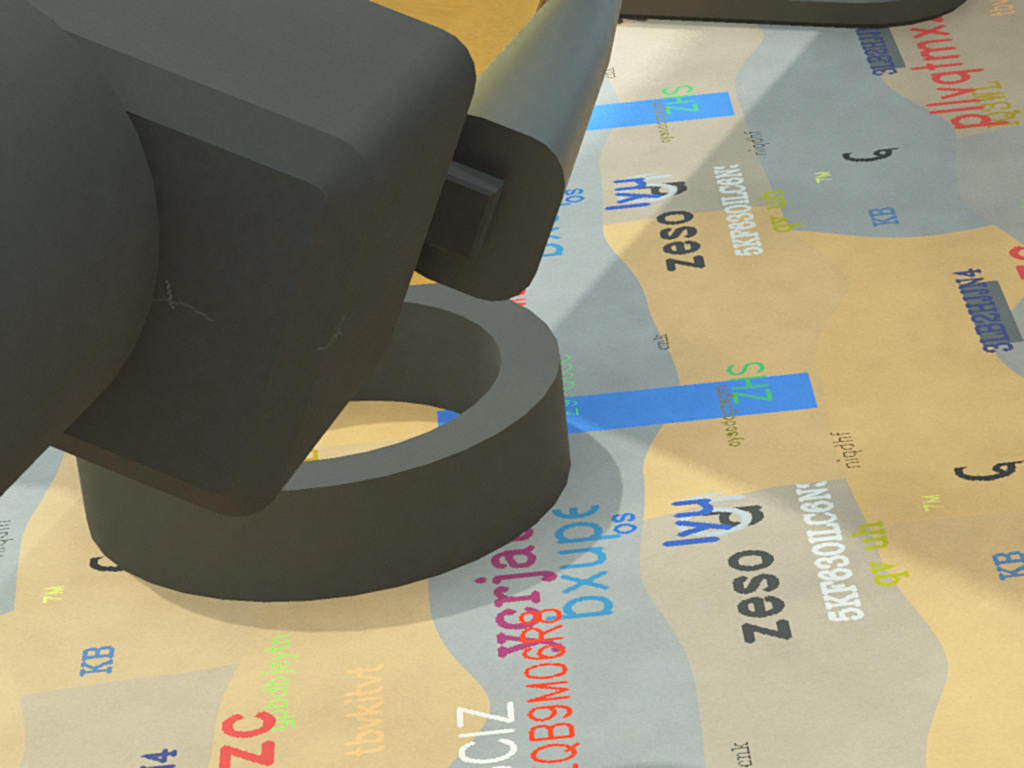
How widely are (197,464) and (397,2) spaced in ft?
0.530

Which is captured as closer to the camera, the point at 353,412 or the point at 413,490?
the point at 413,490

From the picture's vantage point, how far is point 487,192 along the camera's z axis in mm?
410

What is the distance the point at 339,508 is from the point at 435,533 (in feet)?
0.067

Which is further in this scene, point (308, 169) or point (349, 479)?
point (349, 479)

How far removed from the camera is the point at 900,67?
879mm

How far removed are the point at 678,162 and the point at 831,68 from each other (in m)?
0.070

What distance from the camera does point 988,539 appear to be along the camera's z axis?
0.645m

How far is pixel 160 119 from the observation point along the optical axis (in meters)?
0.356

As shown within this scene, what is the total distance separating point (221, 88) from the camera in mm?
358

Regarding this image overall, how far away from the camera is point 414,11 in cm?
51.6

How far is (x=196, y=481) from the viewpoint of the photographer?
369 mm

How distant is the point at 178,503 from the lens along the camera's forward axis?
64.7 centimetres

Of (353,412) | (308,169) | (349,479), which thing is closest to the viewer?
(308,169)

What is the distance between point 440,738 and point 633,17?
1.230 ft

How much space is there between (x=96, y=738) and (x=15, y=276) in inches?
11.91

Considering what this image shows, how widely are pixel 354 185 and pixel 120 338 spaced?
2.9 centimetres

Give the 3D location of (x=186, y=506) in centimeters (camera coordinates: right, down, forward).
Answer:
(-6.2, 2.3, 64.7)

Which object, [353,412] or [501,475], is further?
[353,412]

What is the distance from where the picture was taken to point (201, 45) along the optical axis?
368 mm

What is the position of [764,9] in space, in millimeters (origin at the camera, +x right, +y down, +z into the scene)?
(68, -101, 915)

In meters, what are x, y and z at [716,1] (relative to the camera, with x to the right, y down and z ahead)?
(0.056, -0.104, 0.919)

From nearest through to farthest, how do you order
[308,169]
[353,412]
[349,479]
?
[308,169]
[349,479]
[353,412]
